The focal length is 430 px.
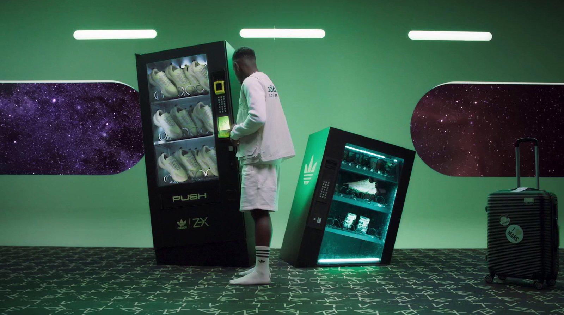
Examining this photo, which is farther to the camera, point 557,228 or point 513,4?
point 513,4

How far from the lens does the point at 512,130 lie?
5.61 metres

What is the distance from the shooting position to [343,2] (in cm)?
566

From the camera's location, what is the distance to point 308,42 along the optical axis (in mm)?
5605

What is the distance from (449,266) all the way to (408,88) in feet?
8.10

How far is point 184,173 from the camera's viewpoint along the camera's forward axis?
14.1 ft

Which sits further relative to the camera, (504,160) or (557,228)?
(504,160)

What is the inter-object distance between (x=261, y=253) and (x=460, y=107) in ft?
12.2

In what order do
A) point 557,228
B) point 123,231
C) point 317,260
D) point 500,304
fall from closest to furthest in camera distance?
1. point 500,304
2. point 557,228
3. point 317,260
4. point 123,231

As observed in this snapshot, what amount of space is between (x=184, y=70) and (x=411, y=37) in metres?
3.10

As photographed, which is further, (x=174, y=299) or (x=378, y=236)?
(x=378, y=236)

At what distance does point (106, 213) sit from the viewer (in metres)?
5.55

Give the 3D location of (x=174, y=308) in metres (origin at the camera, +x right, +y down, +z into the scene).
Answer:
(-0.65, 0.91, 2.60)

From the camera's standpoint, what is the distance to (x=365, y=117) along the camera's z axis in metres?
5.60

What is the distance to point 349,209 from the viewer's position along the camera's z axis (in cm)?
437

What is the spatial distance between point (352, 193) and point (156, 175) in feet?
6.35

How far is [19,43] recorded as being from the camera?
5.65 m

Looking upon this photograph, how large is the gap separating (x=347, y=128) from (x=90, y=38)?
3552 mm

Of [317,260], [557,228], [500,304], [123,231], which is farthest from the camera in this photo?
[123,231]

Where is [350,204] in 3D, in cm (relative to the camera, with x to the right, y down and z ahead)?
(70, 48, 439)

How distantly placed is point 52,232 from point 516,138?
6.18 m

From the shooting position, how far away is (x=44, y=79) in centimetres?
562

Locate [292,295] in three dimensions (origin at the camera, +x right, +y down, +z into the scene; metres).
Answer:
(0.07, 0.95, 2.94)
